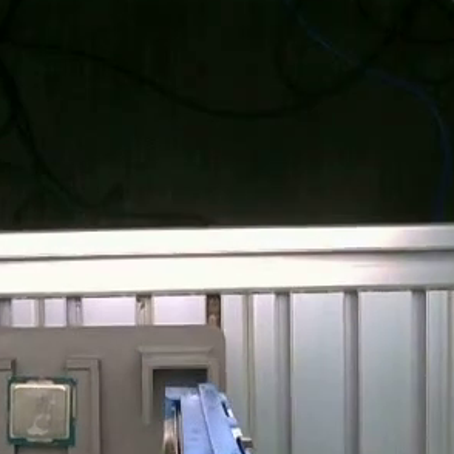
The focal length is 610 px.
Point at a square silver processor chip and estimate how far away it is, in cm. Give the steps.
Pixel: (40, 402)
Endpoints: (41, 379), (41, 443)
Size in pixels = 443 - 379 = 64 px
Actual size ≈ 3.5 cm
Depth = focal length · actual size / size in pixels = 610 · 3.5 / 64 = 33.4 cm
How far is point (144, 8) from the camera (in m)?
1.115
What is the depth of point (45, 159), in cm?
112.9
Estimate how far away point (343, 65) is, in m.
1.133
